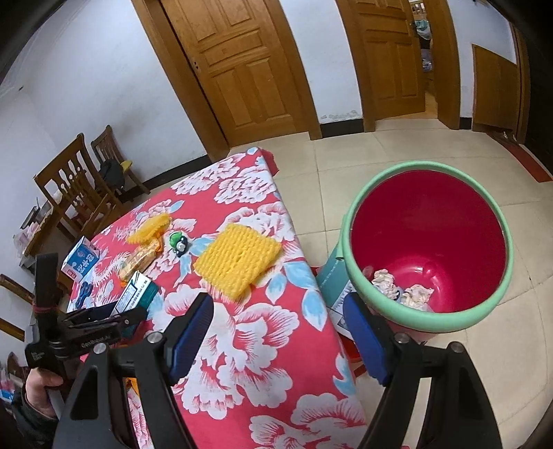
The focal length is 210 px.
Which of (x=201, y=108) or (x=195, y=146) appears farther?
(x=195, y=146)

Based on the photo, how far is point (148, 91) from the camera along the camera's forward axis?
3.928 feet

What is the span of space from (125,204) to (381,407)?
274.9 centimetres

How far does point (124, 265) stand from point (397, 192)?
1.502 ft

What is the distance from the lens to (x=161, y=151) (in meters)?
1.674

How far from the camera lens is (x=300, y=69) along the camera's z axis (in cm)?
111.7

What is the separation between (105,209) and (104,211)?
1.4 cm

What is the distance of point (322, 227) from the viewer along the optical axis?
38.37 inches

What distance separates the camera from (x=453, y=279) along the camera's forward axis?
12.44 inches

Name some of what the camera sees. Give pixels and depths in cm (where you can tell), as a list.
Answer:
- red bin [484,311]
- tiled floor [346,155]: 129.9 cm

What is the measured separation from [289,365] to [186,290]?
149mm

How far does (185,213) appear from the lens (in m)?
0.346

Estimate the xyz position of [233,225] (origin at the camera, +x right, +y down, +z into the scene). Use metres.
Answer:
(-0.054, -0.017, 0.256)

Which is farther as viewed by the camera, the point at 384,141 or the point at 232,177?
the point at 384,141

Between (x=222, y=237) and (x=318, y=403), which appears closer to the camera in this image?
(x=318, y=403)

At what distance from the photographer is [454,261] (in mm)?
311

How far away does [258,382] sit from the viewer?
14.5 centimetres

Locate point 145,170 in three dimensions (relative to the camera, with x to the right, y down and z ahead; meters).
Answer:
(-1.379, -0.724, 1.836)
